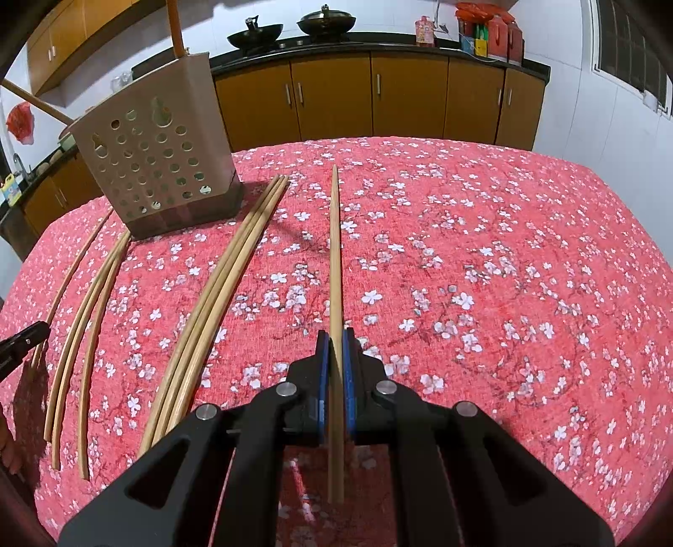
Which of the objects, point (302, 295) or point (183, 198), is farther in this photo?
point (183, 198)

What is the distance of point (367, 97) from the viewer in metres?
1.06

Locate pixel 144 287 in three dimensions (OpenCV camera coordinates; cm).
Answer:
(-15.0, 1.1, 16.3)

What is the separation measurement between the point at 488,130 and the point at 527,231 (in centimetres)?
148.8

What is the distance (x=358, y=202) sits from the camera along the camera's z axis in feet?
0.68

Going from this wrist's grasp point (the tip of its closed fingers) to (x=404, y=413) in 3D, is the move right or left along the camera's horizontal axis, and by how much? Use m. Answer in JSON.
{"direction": "right", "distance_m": 0.019}

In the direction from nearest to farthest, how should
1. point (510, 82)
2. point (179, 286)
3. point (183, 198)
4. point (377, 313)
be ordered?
point (377, 313)
point (179, 286)
point (183, 198)
point (510, 82)

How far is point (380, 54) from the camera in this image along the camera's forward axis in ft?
2.89

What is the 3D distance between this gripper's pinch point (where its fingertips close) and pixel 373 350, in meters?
0.02

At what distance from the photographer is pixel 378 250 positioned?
0.556 ft

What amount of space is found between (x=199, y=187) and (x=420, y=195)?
18.8 cm

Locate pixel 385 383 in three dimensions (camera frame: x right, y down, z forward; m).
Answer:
(0.017, 0.037, 0.080)

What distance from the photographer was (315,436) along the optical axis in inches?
2.52

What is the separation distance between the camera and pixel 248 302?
14.9 cm

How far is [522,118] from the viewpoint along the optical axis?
3.554ft

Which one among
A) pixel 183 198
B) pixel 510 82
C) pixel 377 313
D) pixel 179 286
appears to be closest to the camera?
pixel 377 313

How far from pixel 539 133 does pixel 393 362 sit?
192.2cm

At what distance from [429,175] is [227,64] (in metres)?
1.37

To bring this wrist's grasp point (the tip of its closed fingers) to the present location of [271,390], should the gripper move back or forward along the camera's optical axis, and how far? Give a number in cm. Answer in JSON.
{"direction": "back", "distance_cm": 5.3}

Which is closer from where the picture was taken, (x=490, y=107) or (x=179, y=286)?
(x=179, y=286)

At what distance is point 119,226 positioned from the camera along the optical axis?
0.23 meters

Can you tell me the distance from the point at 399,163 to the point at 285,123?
1127mm

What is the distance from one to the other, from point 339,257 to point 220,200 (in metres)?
0.12

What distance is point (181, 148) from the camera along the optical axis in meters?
0.15

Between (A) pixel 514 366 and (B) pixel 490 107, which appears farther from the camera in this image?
(B) pixel 490 107

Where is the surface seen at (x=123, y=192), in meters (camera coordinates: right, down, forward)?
(-0.190, -0.072, 0.165)

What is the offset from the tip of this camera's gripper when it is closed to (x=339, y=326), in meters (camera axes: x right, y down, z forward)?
(0.000, -0.010, 0.000)
